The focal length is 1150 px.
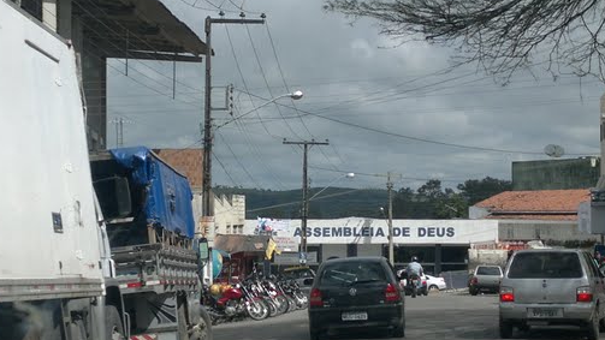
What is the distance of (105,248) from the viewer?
1371 centimetres

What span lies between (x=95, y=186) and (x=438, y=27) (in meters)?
6.83

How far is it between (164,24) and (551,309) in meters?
17.9

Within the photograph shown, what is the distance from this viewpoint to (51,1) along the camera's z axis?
2968 centimetres

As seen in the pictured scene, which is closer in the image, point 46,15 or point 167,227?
point 167,227

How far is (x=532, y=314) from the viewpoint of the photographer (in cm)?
2078

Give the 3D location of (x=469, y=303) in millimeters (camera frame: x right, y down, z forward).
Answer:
(5846, 4682, 40680)

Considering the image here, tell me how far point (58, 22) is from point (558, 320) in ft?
54.3

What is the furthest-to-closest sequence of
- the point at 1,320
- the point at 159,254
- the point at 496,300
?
the point at 496,300 > the point at 159,254 > the point at 1,320

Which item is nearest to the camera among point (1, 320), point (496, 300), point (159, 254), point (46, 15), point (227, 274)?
point (1, 320)

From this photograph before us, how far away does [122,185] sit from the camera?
14748 millimetres

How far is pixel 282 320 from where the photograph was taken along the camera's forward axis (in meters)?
33.8

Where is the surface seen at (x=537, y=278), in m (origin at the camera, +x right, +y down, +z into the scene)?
(4.19, 1.94, 20.86)

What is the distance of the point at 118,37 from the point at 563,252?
19.3 meters

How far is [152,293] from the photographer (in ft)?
50.3

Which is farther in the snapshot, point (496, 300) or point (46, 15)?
point (496, 300)

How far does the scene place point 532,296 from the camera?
68.2ft

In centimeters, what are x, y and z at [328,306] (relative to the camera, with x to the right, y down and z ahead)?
(50, 259, 2178)

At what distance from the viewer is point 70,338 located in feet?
36.1

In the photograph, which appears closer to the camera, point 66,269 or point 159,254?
point 66,269

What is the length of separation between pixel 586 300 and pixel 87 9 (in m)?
18.3

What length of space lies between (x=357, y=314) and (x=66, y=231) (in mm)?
11441

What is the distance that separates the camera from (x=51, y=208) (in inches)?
413
